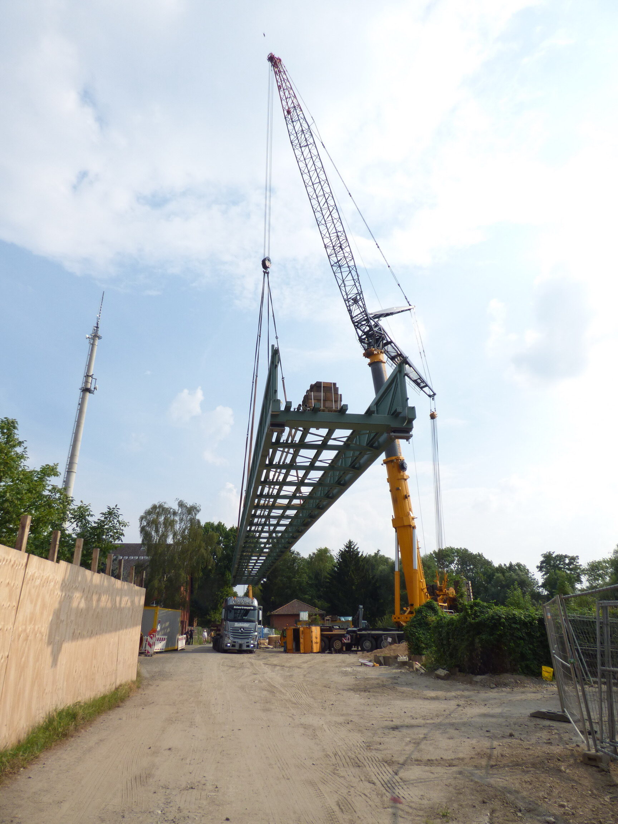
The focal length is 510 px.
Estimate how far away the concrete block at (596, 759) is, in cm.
635.5
